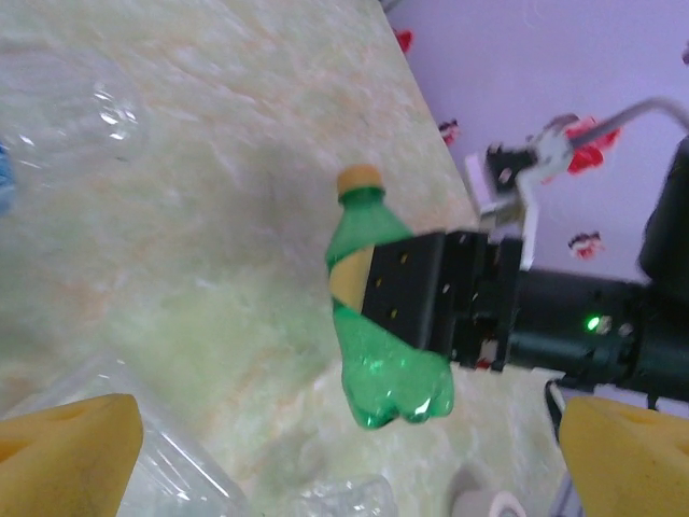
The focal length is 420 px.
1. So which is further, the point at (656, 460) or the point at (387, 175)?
The point at (387, 175).
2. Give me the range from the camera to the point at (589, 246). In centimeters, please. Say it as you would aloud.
Fifty-nine centimetres.
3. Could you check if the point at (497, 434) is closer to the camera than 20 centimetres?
No.
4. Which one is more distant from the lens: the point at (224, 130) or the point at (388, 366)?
The point at (224, 130).
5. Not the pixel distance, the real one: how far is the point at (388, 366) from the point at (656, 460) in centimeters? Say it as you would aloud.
Seventeen centimetres.
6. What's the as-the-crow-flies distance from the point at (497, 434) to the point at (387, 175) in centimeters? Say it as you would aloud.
Thirty centimetres.
